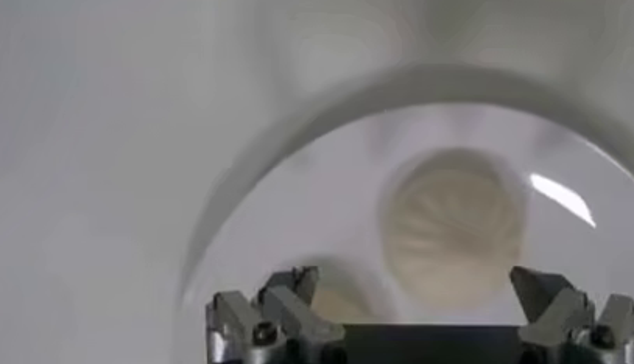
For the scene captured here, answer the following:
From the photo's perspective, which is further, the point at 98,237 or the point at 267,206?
the point at 98,237

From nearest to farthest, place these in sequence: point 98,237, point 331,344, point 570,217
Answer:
1. point 331,344
2. point 570,217
3. point 98,237

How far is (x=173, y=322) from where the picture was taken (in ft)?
1.02

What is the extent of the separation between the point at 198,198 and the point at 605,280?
0.794 ft

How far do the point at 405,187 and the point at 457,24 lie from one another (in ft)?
0.33

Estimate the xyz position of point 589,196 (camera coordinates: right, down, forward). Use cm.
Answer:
(15.6, 0.9, 27.3)

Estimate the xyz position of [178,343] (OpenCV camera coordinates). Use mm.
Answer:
(-73, 86, 291)

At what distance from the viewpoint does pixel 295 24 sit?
0.956 feet

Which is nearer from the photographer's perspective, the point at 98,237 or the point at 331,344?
the point at 331,344

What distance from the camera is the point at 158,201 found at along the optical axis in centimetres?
30.7

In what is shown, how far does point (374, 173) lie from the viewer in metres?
0.28

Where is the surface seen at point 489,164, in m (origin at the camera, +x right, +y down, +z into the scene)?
(0.097, -0.010, 0.275)

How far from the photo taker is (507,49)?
28.3 cm

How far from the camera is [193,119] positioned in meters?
0.30

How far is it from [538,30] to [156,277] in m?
0.26

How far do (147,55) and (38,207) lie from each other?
10.6 cm

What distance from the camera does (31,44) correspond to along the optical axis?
30.6 cm

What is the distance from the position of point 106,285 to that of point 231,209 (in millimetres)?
83

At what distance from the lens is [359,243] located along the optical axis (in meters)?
0.29

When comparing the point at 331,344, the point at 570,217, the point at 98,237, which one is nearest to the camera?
the point at 331,344

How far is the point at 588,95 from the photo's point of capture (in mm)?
282

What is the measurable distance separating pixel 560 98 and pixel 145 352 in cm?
28.3
